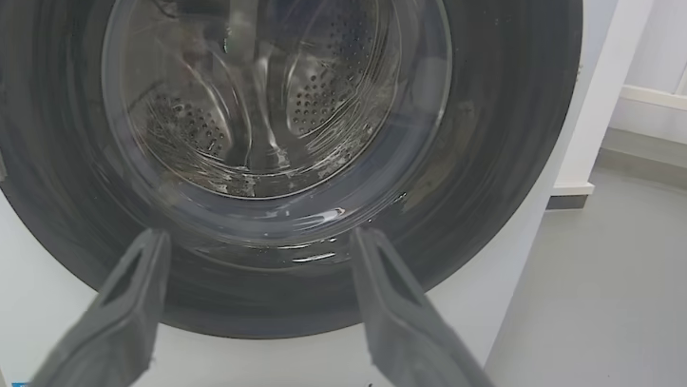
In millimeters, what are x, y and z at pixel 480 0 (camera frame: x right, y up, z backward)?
(106, 152, -394)

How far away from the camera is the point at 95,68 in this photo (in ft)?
1.19

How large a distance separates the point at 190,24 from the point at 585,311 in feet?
3.04

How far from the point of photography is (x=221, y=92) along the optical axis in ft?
1.43

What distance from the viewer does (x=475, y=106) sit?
437 millimetres

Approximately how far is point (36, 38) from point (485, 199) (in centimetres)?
40.6

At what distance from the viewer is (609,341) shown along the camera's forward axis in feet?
3.00

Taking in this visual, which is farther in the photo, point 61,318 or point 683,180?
point 683,180

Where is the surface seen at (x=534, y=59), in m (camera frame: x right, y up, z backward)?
(0.154, 0.110, -0.415)

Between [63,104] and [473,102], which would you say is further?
[473,102]

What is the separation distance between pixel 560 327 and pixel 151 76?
0.86 m

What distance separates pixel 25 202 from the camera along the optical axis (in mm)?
354

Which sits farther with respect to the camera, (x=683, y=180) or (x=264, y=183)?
(x=683, y=180)

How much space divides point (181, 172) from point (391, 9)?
245 millimetres

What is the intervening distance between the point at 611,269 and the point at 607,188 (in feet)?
1.56

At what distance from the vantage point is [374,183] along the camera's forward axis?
501 mm

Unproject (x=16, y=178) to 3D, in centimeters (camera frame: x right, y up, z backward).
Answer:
(-26.6, 1.3, -34.3)

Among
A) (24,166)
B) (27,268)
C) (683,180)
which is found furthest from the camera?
(683,180)

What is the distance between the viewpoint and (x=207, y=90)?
1.416ft

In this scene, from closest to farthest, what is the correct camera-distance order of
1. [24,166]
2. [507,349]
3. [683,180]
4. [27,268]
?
[24,166] < [27,268] < [507,349] < [683,180]

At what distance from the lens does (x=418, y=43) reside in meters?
0.43

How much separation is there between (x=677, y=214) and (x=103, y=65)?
1.53 m

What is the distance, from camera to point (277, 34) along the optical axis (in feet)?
1.39
